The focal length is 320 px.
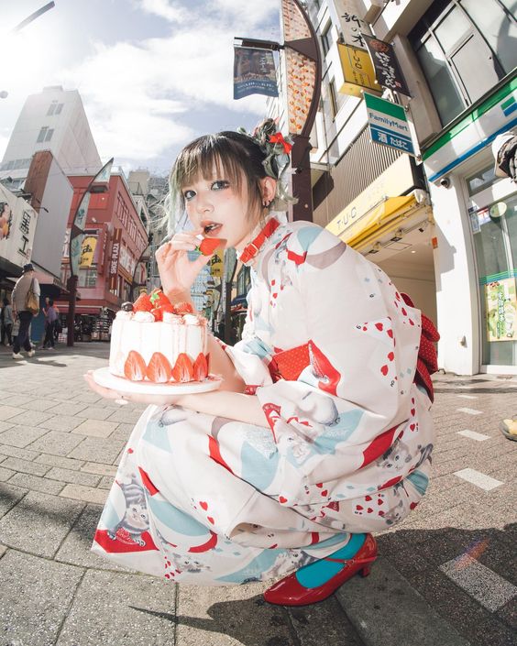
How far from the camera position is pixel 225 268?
1609 cm

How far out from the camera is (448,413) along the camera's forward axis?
3479 millimetres

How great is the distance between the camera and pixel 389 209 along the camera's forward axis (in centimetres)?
736

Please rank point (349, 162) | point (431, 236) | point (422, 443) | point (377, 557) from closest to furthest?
point (422, 443) → point (377, 557) → point (431, 236) → point (349, 162)

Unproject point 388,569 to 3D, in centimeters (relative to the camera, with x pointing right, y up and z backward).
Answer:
(46, -88, -114)

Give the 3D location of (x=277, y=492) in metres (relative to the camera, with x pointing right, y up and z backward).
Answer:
(0.05, -0.42, -0.78)

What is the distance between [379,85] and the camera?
7.41 m

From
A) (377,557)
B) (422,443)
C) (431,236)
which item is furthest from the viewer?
(431,236)

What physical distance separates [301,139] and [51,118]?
48609mm

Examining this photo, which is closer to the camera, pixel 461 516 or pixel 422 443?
pixel 422 443

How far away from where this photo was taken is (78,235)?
493 inches

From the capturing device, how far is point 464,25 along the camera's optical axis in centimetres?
629

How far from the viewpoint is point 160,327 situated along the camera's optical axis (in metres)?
1.06

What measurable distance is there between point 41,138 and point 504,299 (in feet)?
158

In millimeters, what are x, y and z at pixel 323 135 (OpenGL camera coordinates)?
(2437, 7087, -11992)

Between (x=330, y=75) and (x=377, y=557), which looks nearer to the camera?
(x=377, y=557)

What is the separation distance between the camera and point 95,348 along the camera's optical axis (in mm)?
13156

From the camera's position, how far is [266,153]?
1.42 metres

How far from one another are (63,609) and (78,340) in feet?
78.3

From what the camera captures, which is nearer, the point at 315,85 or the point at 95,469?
the point at 95,469

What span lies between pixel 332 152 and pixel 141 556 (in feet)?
41.7

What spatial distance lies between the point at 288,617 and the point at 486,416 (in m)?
3.25

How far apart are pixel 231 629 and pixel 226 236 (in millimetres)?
1290
